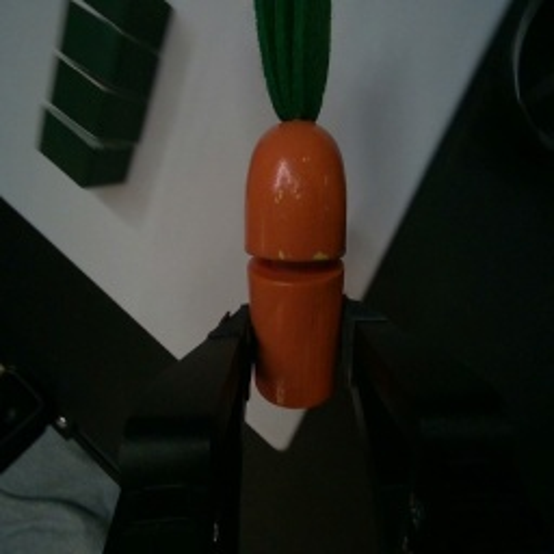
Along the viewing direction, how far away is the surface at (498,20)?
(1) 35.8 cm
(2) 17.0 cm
(2) 17.0 cm
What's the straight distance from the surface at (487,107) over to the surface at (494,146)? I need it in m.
0.016 m.
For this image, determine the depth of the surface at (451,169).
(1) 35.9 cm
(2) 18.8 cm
(2) 18.8 cm
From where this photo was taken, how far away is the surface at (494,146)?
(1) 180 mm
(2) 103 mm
(1) 180 mm
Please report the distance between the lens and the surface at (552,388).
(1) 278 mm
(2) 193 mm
(2) 193 mm
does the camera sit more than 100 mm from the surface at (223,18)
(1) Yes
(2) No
(1) Yes
